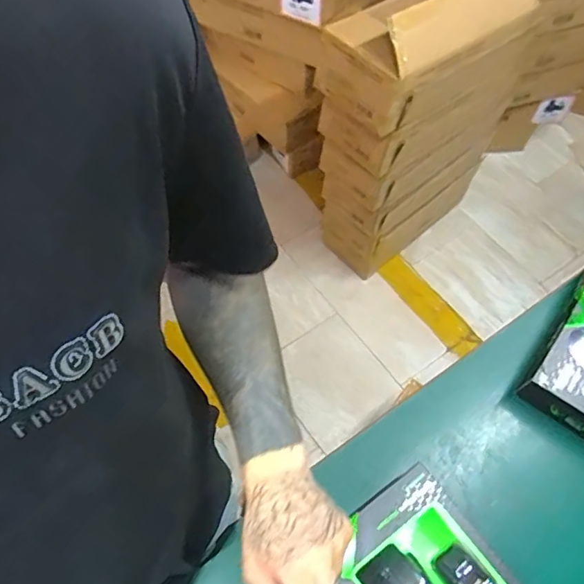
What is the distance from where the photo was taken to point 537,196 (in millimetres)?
1787

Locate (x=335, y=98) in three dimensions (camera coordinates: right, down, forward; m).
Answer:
(0.090, -0.383, 1.080)

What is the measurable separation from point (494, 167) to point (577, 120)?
34.6cm

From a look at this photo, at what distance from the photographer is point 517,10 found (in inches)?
43.04

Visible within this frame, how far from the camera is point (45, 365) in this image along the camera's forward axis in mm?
217

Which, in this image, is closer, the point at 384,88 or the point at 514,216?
the point at 384,88

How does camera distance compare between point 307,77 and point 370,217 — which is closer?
point 370,217

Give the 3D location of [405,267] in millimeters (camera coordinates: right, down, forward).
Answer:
(359, -70, 1618)

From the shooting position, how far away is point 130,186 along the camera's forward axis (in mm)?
228

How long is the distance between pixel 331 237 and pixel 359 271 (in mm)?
135

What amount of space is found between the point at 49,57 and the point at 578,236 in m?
1.77

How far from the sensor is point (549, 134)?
183.6 centimetres

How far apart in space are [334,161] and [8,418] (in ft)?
3.69

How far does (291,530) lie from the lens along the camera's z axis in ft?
1.20

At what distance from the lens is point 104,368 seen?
24.1 cm

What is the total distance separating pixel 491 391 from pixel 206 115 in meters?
0.57

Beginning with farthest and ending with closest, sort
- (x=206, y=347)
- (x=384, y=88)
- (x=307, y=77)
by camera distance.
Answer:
(x=307, y=77) > (x=384, y=88) > (x=206, y=347)

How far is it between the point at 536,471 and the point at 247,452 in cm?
47.0

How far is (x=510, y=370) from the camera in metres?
0.69

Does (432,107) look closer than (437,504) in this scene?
No

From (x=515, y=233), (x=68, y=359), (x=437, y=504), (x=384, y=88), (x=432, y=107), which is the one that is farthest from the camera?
(x=515, y=233)

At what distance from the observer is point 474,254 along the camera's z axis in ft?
5.39

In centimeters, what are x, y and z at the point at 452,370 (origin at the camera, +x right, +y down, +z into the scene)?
(22.9, 11.5, 71.8)
